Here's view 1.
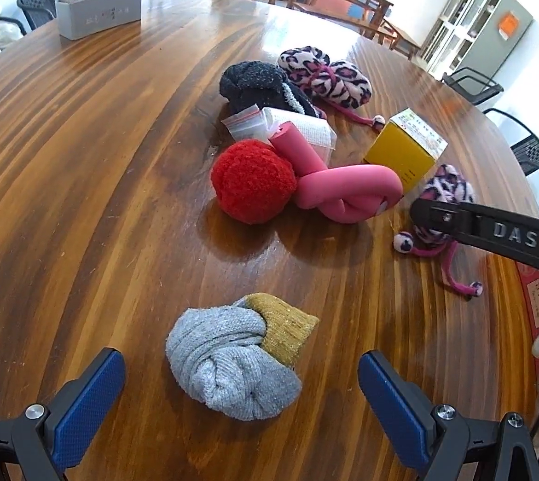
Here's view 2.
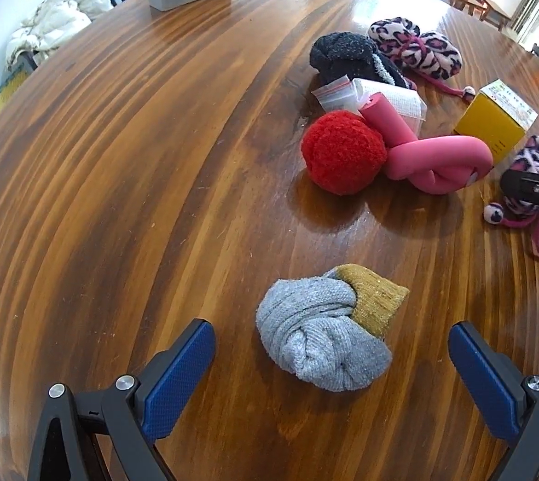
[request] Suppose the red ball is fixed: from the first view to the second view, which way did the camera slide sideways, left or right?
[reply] left
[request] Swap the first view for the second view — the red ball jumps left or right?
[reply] right
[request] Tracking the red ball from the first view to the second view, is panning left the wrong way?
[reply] yes
